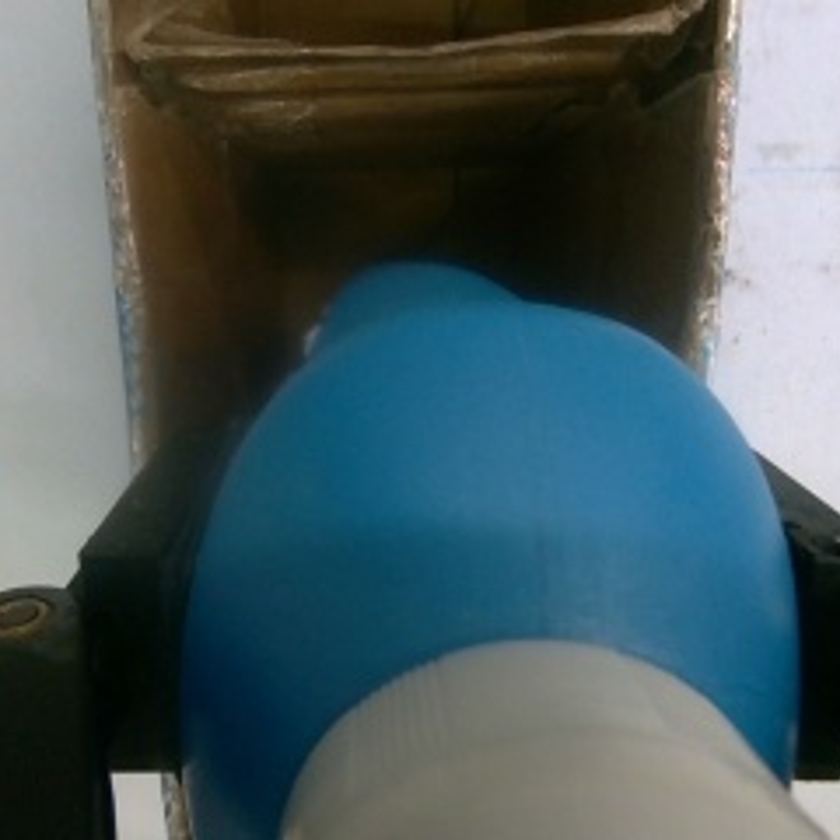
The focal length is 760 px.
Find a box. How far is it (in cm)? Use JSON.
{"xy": [365, 183], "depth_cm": 28.4}
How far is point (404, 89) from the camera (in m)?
0.160
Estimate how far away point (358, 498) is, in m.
0.071
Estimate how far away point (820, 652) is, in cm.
7.6
